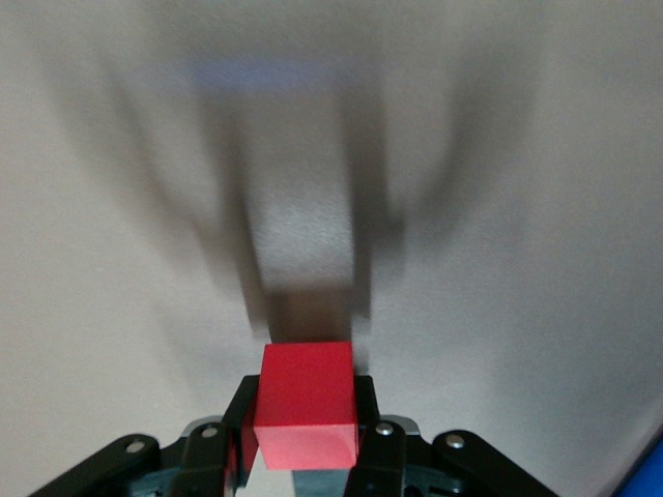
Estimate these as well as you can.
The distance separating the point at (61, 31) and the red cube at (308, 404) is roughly 0.14 metres.
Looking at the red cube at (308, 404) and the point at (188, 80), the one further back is the red cube at (308, 404).
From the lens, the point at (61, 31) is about 0.11 metres away.
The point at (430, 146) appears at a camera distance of 0.13 metres.
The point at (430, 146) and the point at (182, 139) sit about 0.08 metres from each other.
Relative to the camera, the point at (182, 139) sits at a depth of 0.12 metres.
